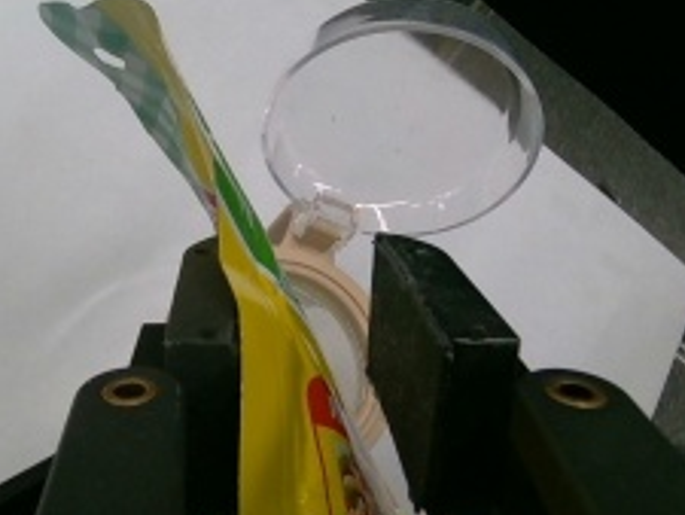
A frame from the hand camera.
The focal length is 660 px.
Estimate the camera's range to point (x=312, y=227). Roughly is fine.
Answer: 9 in
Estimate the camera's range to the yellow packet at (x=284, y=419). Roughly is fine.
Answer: 3 in
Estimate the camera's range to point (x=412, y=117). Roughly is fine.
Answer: 8 in
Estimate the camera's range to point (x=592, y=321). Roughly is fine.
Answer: 16 in
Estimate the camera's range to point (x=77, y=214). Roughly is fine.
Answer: 12 in
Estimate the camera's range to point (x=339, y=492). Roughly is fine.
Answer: 3 in
